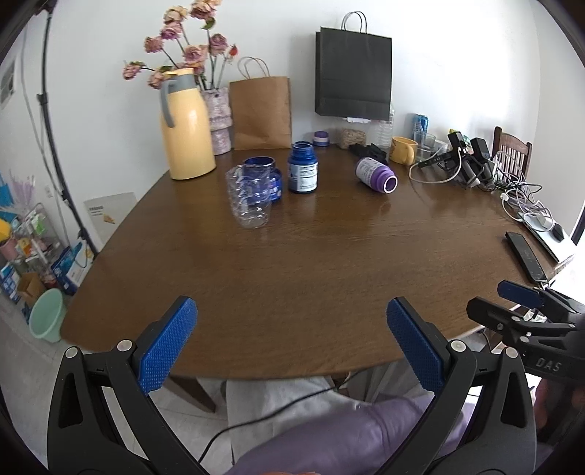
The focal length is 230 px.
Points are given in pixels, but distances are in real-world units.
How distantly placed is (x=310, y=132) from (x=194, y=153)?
0.460 meters

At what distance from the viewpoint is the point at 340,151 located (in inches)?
29.13

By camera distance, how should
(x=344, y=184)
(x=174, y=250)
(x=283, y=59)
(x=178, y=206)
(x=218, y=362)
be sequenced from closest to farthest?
(x=218, y=362), (x=174, y=250), (x=178, y=206), (x=344, y=184), (x=283, y=59)

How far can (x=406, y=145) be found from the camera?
2.001ft

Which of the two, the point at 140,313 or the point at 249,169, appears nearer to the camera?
the point at 140,313

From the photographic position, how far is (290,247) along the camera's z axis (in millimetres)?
338

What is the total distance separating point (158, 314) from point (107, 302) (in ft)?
0.336

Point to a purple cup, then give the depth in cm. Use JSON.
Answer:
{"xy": [376, 174], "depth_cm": 45.4}

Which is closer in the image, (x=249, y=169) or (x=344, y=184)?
(x=249, y=169)

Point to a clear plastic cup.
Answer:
(249, 200)

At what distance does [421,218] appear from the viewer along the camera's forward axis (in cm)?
40.4

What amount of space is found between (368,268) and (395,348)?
0.124 meters

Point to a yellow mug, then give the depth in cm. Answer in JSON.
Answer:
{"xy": [402, 151], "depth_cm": 63.0}

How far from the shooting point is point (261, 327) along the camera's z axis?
0.231 meters

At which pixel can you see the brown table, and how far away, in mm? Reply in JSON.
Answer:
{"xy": [293, 256], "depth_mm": 323}

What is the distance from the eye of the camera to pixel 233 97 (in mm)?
665

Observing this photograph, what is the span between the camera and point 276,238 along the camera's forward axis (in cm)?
35.5

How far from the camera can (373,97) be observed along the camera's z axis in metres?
0.625

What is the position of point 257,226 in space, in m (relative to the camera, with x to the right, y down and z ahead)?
(-0.058, -0.012, 0.379)

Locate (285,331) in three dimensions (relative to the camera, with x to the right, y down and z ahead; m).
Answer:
(-0.007, 0.105, 0.227)

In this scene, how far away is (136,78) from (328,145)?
33.61 inches
